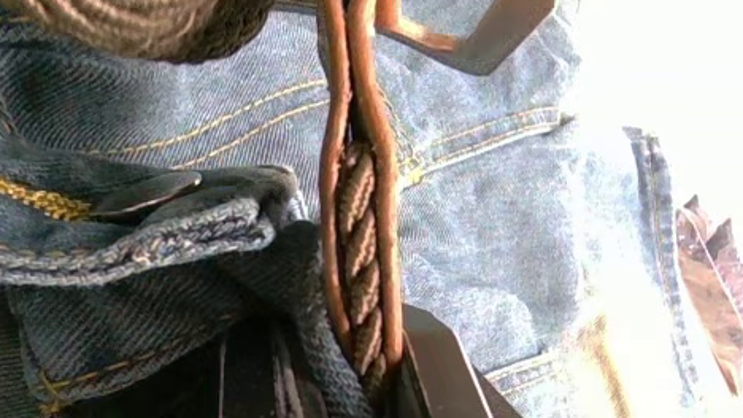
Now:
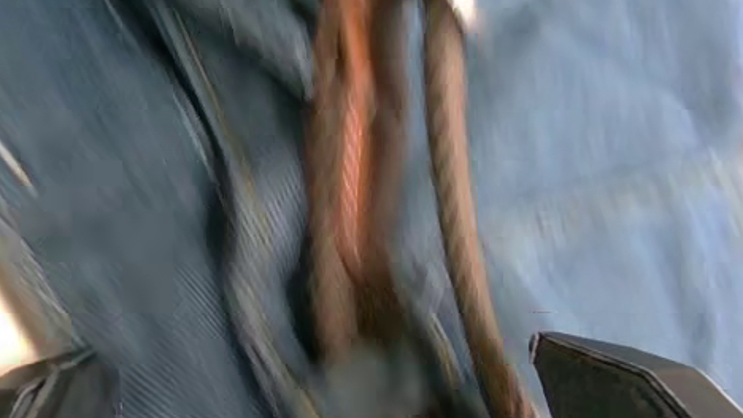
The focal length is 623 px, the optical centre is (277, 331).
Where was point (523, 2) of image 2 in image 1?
hidden
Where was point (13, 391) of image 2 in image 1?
on the gripper
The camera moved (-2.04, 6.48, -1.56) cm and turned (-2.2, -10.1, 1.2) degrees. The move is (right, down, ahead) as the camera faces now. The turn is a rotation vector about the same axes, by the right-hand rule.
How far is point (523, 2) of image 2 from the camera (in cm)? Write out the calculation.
In image 1: hidden, so can't triangulate
Depth by eye ≈ 20.1 cm
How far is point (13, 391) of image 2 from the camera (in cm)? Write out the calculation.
In image 1: it moves with the camera, so can't triangulate
Depth by eye ≈ 7.4 cm
